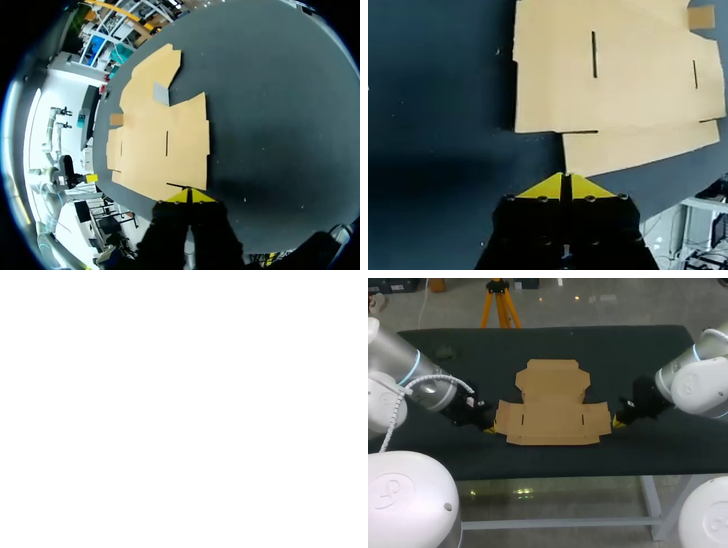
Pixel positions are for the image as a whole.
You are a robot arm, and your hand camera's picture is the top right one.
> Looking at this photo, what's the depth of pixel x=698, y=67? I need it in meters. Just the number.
0.280
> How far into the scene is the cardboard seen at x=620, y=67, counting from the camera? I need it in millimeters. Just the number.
209
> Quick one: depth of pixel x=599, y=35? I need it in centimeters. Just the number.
19.5
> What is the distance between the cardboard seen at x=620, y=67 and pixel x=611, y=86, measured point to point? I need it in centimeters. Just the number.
2.4
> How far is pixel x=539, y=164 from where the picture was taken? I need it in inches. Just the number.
7.0
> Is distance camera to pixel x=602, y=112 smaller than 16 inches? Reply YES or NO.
YES
